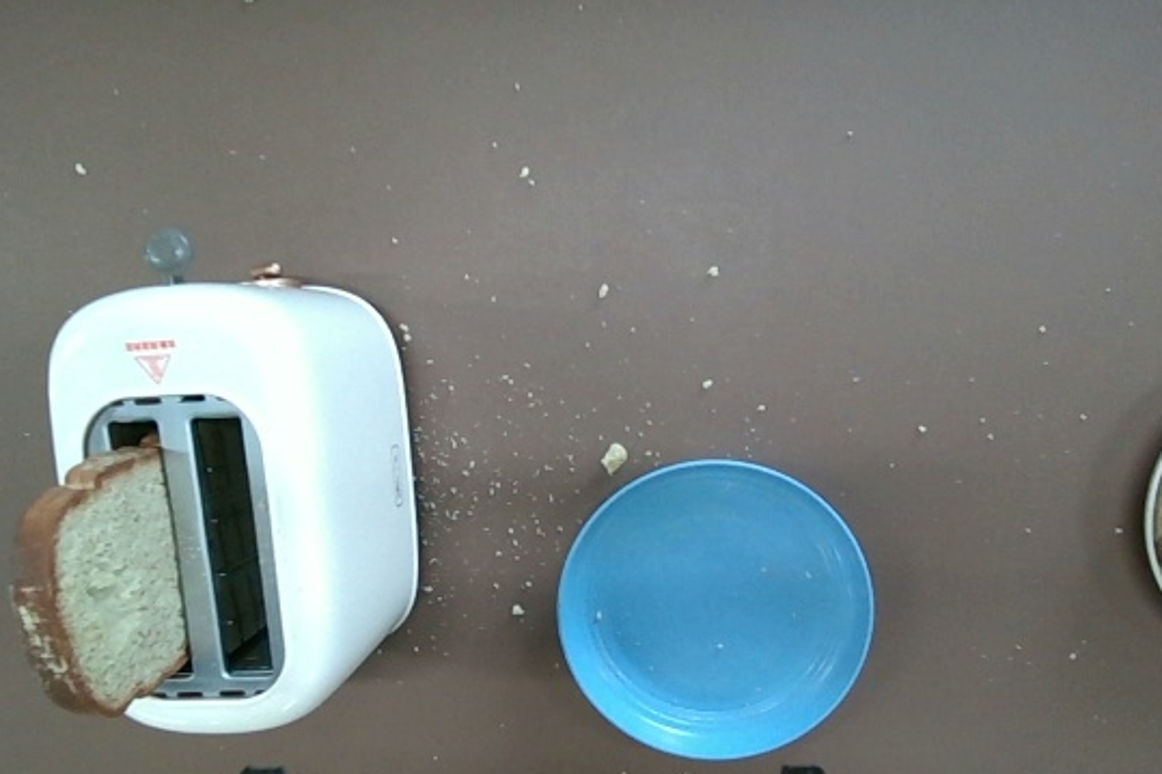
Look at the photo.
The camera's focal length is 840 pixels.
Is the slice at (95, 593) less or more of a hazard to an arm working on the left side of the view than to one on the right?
More

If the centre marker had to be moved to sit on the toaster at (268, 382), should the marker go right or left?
Left

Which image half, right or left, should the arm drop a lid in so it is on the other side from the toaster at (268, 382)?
Right

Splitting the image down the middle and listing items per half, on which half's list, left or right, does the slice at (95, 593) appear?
Left

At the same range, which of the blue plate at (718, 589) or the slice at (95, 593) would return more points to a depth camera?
The blue plate

